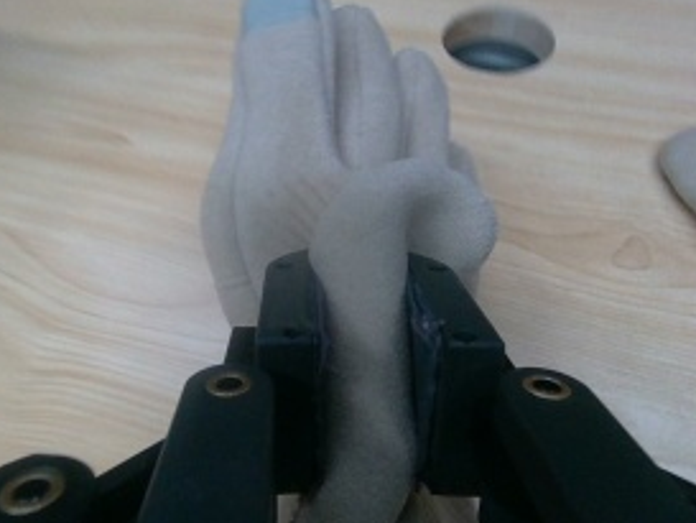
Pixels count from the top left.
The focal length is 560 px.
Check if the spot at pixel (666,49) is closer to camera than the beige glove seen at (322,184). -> nope
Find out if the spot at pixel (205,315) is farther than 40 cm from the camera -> nope
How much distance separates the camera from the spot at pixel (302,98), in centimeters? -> Close to 11.6 cm.
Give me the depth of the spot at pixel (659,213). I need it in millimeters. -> Approximately 206 mm.
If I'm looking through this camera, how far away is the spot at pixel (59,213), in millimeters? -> 214 mm.
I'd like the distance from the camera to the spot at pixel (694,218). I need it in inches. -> I'd estimate 8.0 in.
